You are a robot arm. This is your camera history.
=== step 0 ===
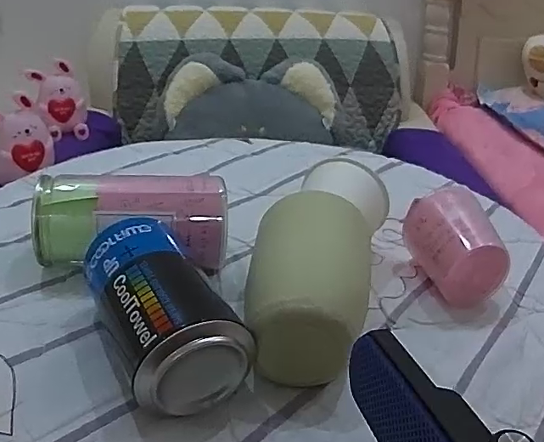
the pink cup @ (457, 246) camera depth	33.8 cm
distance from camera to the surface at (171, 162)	53.4 cm
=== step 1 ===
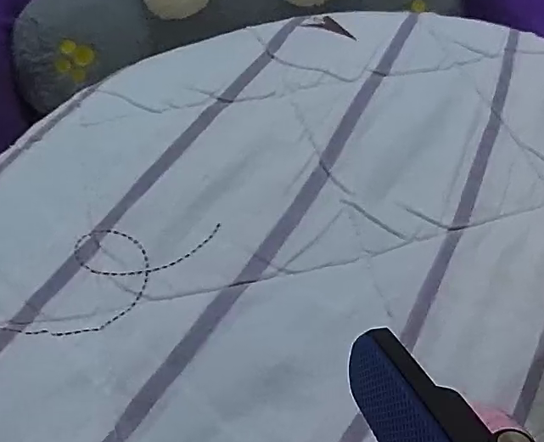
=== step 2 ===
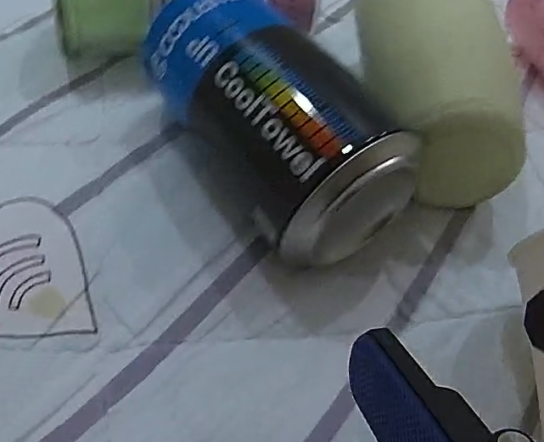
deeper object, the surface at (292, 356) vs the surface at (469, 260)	The surface at (469, 260)
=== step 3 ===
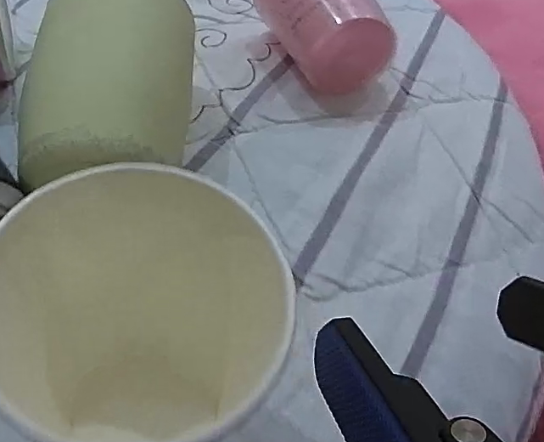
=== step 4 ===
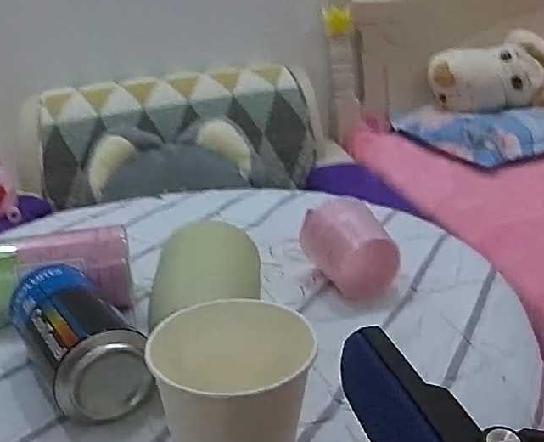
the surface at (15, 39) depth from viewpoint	120.0 cm
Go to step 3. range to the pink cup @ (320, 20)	24.8 cm
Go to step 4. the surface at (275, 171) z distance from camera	119.3 cm
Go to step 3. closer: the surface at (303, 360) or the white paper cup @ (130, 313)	The white paper cup @ (130, 313)
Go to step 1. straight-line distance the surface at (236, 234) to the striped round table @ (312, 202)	3.6 cm
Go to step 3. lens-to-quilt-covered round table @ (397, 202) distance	23.8 cm
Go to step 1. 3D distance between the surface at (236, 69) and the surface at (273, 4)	43.3 cm
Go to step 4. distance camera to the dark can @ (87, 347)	25.8 cm
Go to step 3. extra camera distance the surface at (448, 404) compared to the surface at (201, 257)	5.2 cm
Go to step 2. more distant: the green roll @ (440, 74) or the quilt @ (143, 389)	The green roll
